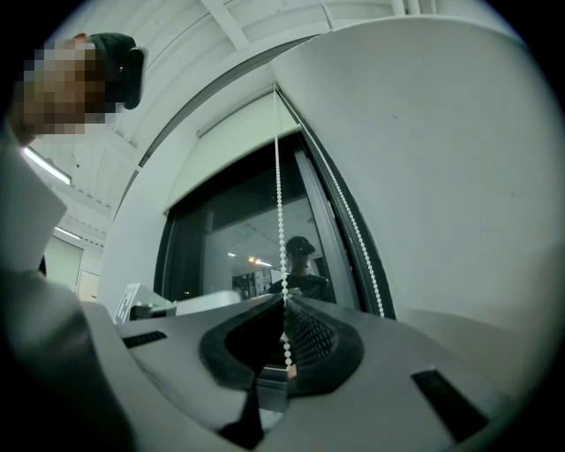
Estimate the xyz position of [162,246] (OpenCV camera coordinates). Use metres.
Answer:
(-0.573, 0.096, 0.499)

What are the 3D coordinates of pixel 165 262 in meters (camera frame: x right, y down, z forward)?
(-0.541, 0.166, 0.480)

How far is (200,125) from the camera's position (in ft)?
2.884

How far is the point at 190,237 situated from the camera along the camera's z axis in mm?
476

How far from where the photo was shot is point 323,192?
290 millimetres

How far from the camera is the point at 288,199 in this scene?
34.5cm

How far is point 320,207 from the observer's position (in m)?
0.284

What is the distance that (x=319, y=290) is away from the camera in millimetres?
231

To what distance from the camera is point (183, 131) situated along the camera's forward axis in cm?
75.4

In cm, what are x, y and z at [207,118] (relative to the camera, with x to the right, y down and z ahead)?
(-64.1, -91.0, 85.0)

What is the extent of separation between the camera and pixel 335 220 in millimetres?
256

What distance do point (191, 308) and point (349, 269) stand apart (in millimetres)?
230

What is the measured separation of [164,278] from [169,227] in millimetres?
254

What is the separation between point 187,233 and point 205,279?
0.802 ft

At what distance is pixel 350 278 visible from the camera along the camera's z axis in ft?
0.674
